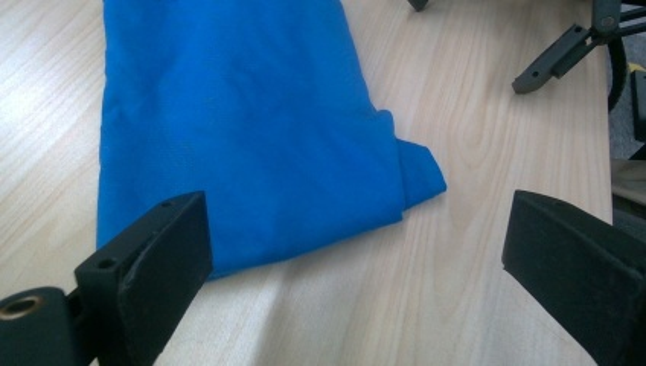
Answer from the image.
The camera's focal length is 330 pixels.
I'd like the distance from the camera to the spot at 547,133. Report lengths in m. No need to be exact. 0.19 m.
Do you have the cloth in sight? Yes.
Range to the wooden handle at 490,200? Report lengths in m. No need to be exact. Wooden handle not found.
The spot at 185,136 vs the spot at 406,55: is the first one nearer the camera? Yes.
